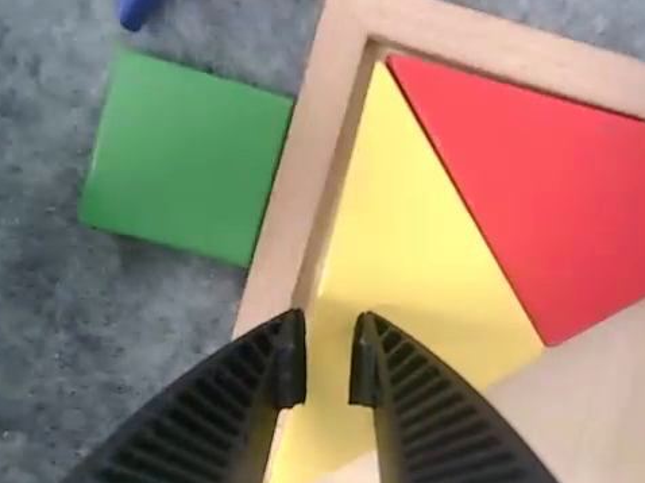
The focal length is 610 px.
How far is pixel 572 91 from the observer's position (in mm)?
118

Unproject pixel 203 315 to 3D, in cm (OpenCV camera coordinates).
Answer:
(-2.6, 1.6, 13.7)

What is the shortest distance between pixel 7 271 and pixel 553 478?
0.117 m

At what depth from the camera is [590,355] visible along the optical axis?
0.434 ft

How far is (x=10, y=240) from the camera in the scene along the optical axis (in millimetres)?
136

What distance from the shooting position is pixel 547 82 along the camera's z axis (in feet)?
0.387

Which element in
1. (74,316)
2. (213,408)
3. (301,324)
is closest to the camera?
(213,408)

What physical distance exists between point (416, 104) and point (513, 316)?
0.048m

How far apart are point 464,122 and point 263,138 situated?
40mm

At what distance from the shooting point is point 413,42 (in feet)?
0.387

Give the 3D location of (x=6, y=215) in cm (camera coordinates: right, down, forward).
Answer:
(-6.8, -0.6, 13.5)

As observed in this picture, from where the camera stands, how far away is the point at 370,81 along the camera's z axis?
0.122 metres

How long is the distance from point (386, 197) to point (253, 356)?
0.042 m

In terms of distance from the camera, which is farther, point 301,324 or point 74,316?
point 74,316

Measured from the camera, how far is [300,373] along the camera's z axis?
114mm

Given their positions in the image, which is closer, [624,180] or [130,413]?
[624,180]

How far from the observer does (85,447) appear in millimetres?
143
